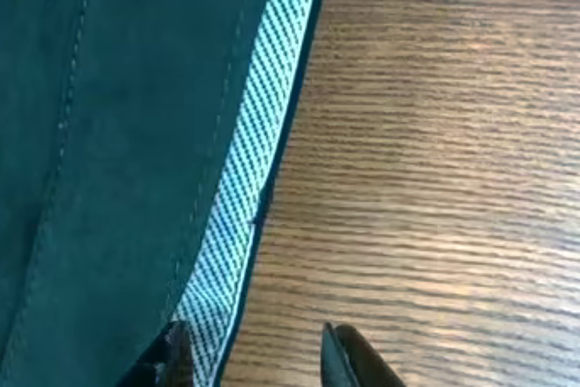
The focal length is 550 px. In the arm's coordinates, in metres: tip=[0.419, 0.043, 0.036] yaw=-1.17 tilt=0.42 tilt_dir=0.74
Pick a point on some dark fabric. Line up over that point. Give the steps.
Dark fabric: at (24, 107)
Spot straight below the gripper: (297, 277)
Gap right in the picture: about -0.049 m
Gap up in the picture: about 0.041 m
Picture right, in the arm's axes = (cos(yaw), sin(yaw)) = (cos(-1.17), sin(-1.17)) = (0.390, -0.921)
Picture up, in the arm's axes = (-sin(yaw), cos(yaw)) = (0.921, 0.390)
Move = gap right * picture right + gap up * picture up = -0.049 * (0.390, -0.921) + 0.041 * (0.921, 0.390) = (0.019, 0.061) m
Target = tip + move = (0.419, 0.043) + (0.019, 0.061) = (0.438, 0.104) m
Length of the move = sqrt(0.019^2 + 0.061^2) = 0.064 m
Lined up already (within 0.02 m)? 0.064 >= 0.02, so no
